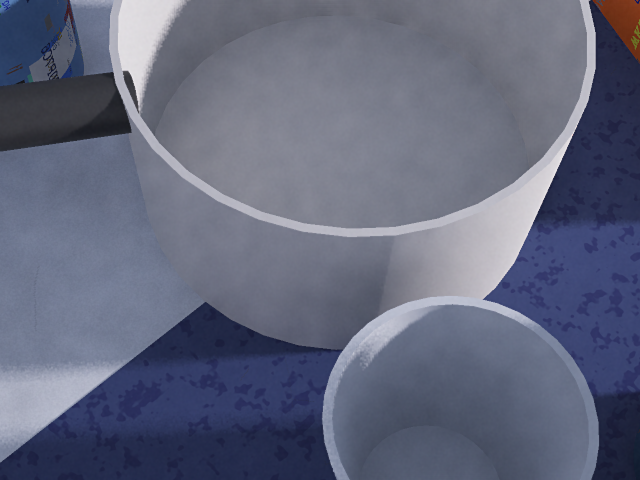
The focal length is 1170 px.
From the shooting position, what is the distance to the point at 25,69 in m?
0.46

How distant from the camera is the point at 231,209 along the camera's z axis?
14.73 inches

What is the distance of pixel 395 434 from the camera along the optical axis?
1.423 feet

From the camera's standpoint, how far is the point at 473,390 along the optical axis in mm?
410

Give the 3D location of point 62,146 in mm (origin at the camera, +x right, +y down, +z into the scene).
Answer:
(-109, -40, 495)

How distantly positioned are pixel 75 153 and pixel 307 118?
0.327 ft

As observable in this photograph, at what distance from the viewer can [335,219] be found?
0.48m

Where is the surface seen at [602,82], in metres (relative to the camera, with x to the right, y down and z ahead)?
(0.125, -0.070, 0.520)

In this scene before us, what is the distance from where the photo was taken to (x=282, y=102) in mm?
504

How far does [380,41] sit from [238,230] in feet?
0.56

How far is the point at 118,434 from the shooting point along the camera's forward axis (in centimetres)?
43.4

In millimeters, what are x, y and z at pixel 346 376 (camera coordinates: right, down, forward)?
(8, 43, 367)

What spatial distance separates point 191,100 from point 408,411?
16.9 centimetres

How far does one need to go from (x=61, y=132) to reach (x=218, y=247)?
6.6 centimetres

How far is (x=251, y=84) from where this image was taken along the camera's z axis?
50.8 centimetres

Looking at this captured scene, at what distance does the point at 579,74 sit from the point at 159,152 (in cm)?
15.1

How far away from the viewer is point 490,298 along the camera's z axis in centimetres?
46.7
